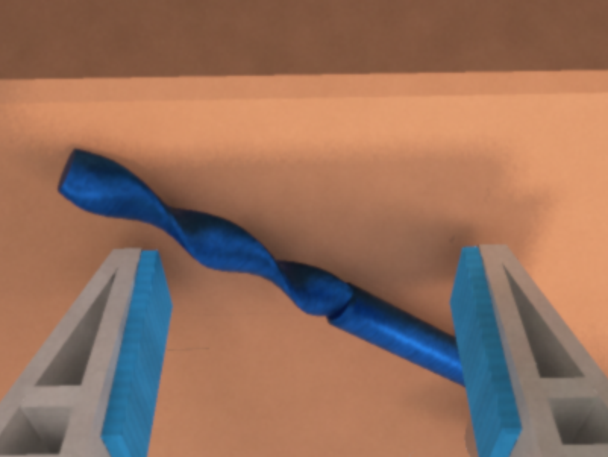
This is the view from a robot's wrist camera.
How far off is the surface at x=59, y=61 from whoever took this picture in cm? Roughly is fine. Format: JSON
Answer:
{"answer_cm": 8}
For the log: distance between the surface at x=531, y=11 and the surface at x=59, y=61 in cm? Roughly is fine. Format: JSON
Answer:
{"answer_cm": 6}
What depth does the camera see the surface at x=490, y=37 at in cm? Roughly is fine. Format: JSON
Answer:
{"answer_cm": 9}
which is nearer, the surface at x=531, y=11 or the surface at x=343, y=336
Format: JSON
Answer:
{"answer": "surface at x=531, y=11"}
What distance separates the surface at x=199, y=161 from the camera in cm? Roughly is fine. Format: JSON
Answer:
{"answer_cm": 9}
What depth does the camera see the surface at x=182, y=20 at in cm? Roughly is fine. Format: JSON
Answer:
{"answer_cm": 9}
